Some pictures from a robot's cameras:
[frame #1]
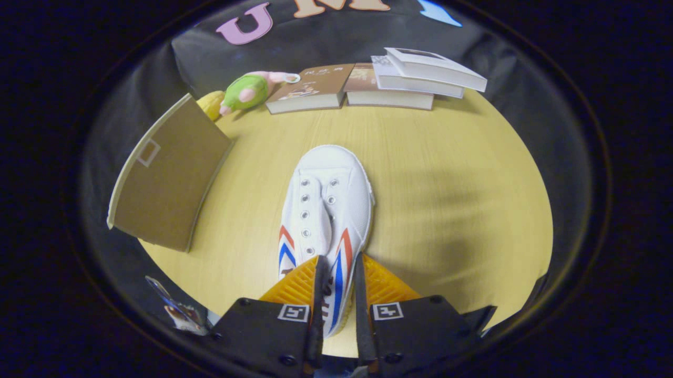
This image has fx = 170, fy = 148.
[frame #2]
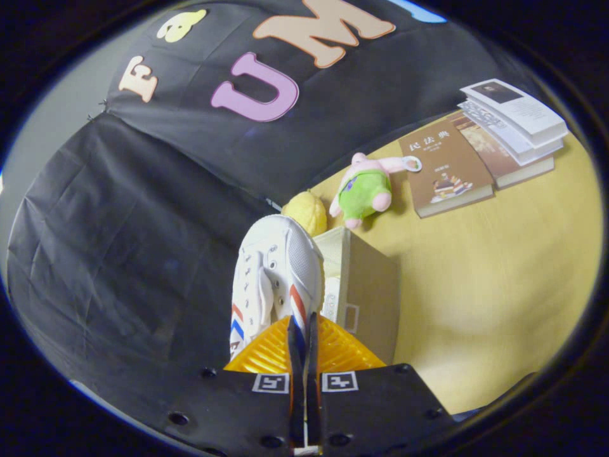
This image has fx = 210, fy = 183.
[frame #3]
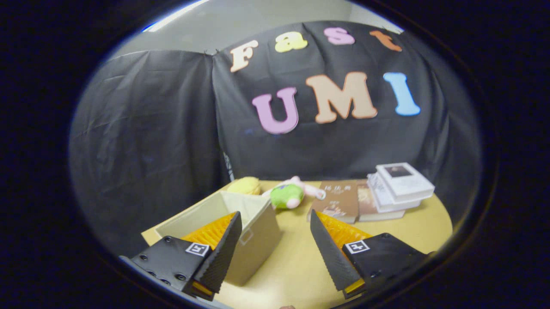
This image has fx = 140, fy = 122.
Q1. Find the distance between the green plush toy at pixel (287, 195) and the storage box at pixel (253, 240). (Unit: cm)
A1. 26.2 cm.

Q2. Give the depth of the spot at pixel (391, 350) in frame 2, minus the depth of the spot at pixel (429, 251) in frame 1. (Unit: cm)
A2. 9.9 cm.

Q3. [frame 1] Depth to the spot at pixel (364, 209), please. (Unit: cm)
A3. 16.1 cm.

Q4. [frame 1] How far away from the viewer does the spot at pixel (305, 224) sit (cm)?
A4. 15.4 cm.

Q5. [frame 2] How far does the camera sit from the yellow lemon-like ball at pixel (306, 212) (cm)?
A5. 60.0 cm.

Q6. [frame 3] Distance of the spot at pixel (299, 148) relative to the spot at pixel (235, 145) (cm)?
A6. 48.6 cm.

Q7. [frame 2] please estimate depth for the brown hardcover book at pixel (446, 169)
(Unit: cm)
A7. 34.1 cm.

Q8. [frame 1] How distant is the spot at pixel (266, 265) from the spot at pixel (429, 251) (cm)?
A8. 19.4 cm.

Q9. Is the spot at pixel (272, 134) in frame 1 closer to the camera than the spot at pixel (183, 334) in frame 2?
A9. Yes.

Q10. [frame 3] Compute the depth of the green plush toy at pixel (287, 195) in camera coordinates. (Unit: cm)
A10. 49.9 cm.

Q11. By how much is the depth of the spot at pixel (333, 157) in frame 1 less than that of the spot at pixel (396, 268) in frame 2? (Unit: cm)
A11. 16.1 cm.

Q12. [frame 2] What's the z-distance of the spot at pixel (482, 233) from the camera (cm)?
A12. 26.3 cm.

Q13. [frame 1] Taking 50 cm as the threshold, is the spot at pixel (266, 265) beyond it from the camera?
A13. No.

